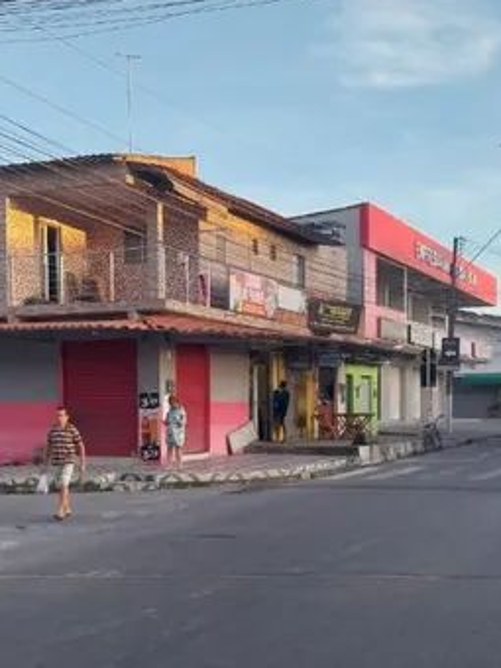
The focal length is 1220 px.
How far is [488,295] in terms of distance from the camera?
60473 millimetres

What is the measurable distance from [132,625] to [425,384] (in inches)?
1321

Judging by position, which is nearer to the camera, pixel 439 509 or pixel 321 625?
pixel 321 625

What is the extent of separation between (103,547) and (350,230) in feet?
97.8

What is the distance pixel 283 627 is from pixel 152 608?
1385 millimetres

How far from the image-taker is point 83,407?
91.2ft

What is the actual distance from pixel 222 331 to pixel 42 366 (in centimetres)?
421

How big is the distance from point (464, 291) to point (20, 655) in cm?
4914

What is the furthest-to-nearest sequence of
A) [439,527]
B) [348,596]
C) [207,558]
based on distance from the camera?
[439,527]
[207,558]
[348,596]

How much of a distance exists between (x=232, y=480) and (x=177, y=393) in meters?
4.73

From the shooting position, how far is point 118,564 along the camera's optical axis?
12482 millimetres

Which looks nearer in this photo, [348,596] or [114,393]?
[348,596]

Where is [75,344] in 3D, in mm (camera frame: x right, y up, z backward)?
(-4006, -245, -27825)

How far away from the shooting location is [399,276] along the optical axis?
50.5 metres

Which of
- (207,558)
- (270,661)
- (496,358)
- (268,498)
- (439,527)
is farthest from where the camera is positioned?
(496,358)

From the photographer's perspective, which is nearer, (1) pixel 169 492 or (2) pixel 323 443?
(1) pixel 169 492

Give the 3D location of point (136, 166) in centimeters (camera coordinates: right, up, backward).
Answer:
(-248, 363, -2670)

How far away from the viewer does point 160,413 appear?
87.9 feet

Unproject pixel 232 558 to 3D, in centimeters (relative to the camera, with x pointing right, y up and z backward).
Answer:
(-18, -236, -1269)

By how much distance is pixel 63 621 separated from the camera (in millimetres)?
9212

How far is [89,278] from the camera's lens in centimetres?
2952

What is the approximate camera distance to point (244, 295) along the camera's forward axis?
101 feet

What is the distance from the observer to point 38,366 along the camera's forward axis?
90.8 feet
